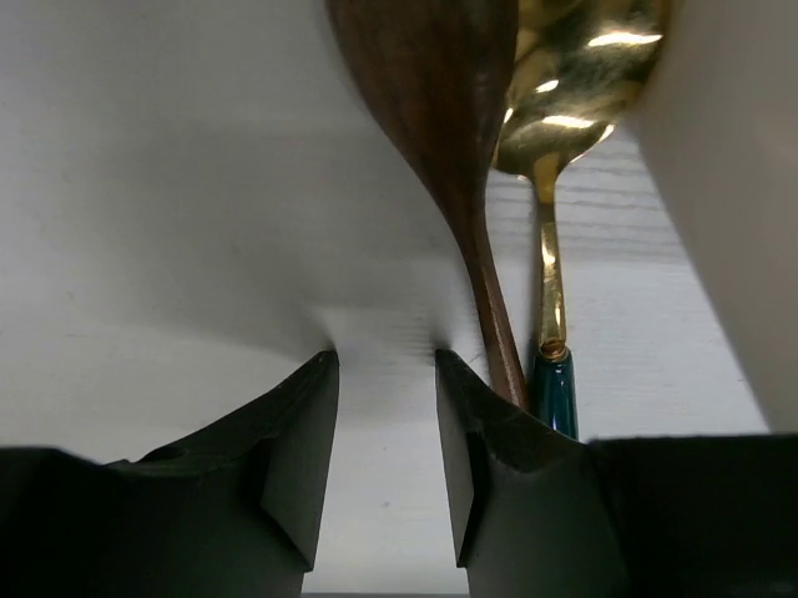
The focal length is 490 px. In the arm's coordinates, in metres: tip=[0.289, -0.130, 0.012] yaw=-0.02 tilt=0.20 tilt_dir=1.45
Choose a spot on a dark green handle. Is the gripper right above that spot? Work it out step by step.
Dark green handle: at (554, 394)
Where the gripper would land: (383, 359)
Gap right in the picture ≈ 0.051 m
Gap up in the picture ≈ -0.007 m
Picture right, in the arm's axes = (cos(yaw), sin(yaw)) = (cos(-0.02), sin(-0.02)) = (1.000, -0.020)
Picture up, in the arm's axes = (-sin(yaw), cos(yaw)) = (0.020, 1.000)
Move = gap right · picture right + gap up · picture up = 0.051 · (1.000, -0.020) + (-0.007) · (0.020, 1.000) = (0.051, -0.008) m
Target = tip + move = (0.289, -0.130) + (0.051, -0.008) = (0.340, -0.138) m
Length of the move = √(0.051² + (-0.008)²) = 0.052 m
Lined up (within 0.02 m)? 0.052 ≥ 0.02, so no
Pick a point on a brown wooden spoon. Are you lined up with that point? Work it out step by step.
Brown wooden spoon: at (437, 125)
Where the gripper would land: (383, 359)
Gap right in the picture ≈ 0.011 m
Gap up in the picture ≈ 0.075 m
Picture right, in the arm's axes = (cos(yaw), sin(yaw)) = (cos(-0.02), sin(-0.02)) = (1.000, -0.020)
Picture up, in the arm's axes = (-sin(yaw), cos(yaw)) = (0.020, 1.000)
Move = gap right · picture right + gap up · picture up = 0.011 · (1.000, -0.020) + 0.075 · (0.020, 1.000) = (0.012, 0.075) m
Target = tip + move = (0.289, -0.130) + (0.012, 0.075) = (0.301, -0.055) m
Length of the move = √(0.012² + 0.075²) = 0.076 m
Lined up (within 0.02 m)? 0.076 ≥ 0.02, so no
